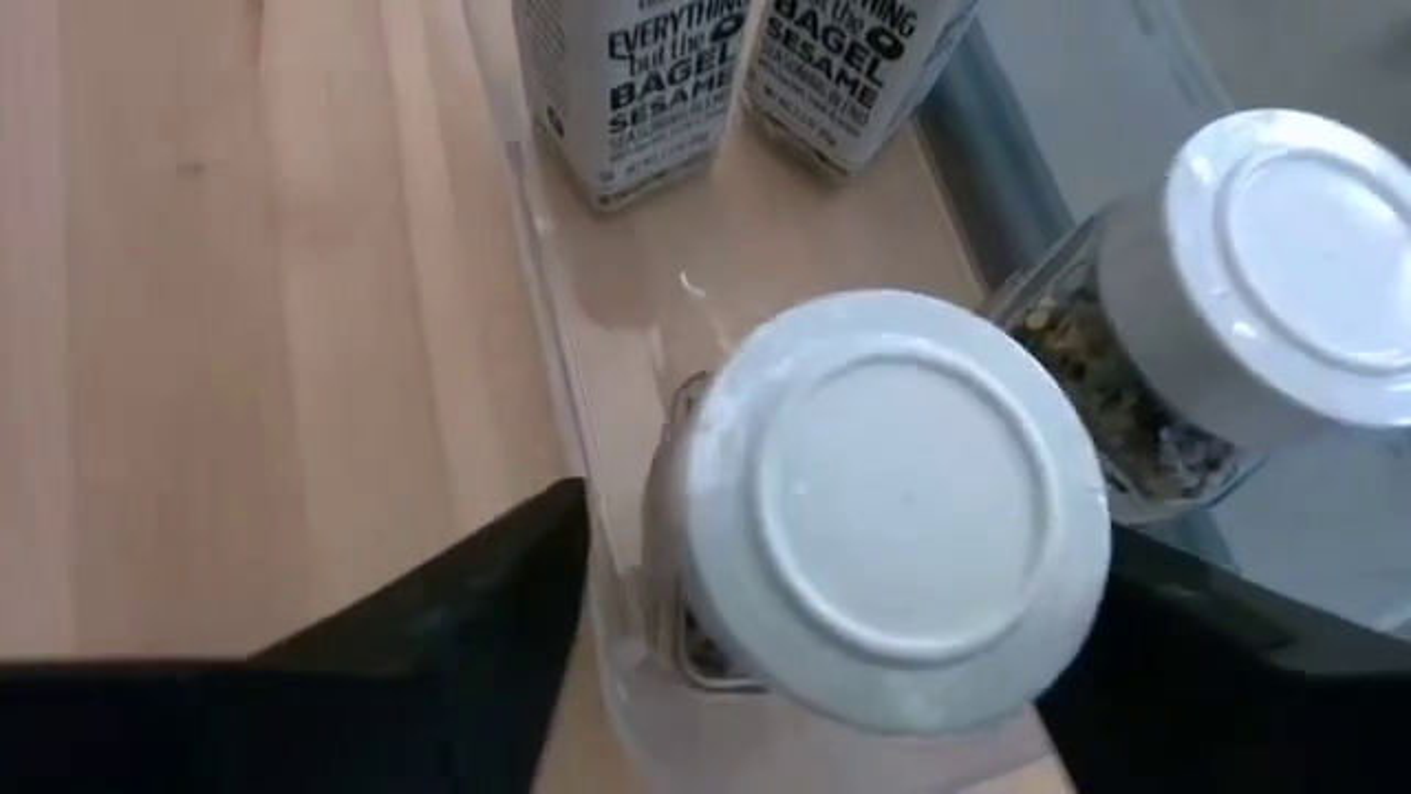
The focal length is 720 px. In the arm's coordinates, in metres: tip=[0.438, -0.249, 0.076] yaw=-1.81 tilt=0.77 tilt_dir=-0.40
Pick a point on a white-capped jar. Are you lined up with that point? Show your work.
White-capped jar: pixel (1213, 309)
Going straight down, the gripper lands at: (772, 514)
Gap right in the picture ~ 0.042 m
Gap up in the picture ~ 0.015 m
Picture right, in the arm's axes = (cos(yaw), sin(yaw)) = (cos(-1.81), sin(-1.81)) = (-0.237, -0.972)
Picture up, in the arm's axes = (-sin(yaw), cos(yaw)) = (0.972, -0.237)
Move = gap right * picture right + gap up * picture up = 0.042 * (-0.237, -0.972) + 0.015 * (0.972, -0.237) = (0.005, -0.044) m
Goal = tip + move = (0.438, -0.249) + (0.005, -0.044) = (0.443, -0.293) m
Distance to move = sqrt(0.005**2 + (-0.044)**2) = 0.044 m
Lined up (within 0.02 m)? 0.044 >= 0.02, so no
